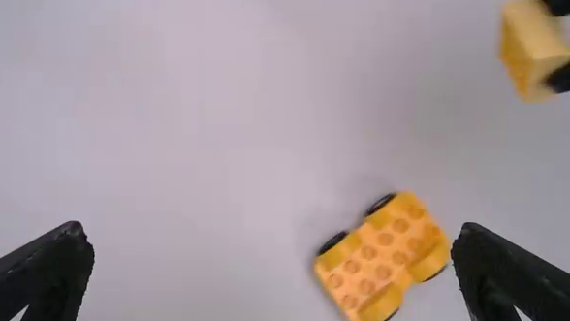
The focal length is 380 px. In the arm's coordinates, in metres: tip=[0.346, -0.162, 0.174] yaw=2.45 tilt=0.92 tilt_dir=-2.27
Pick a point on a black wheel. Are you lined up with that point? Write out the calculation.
Black wheel: at (338, 238)
Going straight down, the gripper lands at: (265, 278)
Error right in the image ~ 0.054 m
Error up in the image ~ 0.027 m
Image right, in the arm's axes = (cos(yaw), sin(yaw)) = (cos(2.45), sin(2.45)) = (-0.770, 0.638)
Image up, in the arm's axes = (-sin(yaw), cos(yaw)) = (-0.638, -0.770)
Move = error right * image right + error up * image up = 0.054 * (-0.770, 0.638) + 0.027 * (-0.638, -0.770) = (-0.059, 0.014) m
Goal = tip + move = (0.346, -0.162) + (-0.059, 0.014) = (0.287, -0.148) m
Distance to move = sqrt((-0.059)**2 + 0.014**2) = 0.061 m
Lined up (within 0.02 m)? 0.061 >= 0.02, so no
